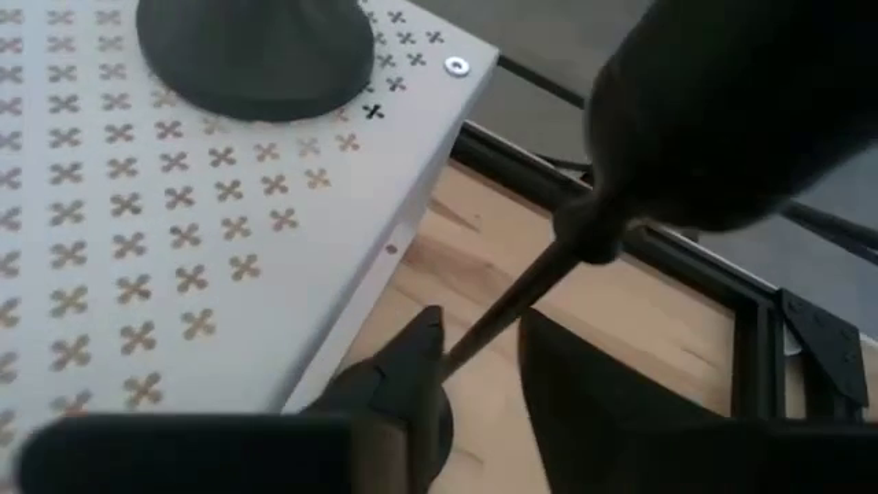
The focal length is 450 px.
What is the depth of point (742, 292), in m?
0.316
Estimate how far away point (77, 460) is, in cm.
3.5
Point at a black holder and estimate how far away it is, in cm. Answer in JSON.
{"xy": [266, 61], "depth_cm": 12.5}
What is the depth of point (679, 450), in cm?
4.5
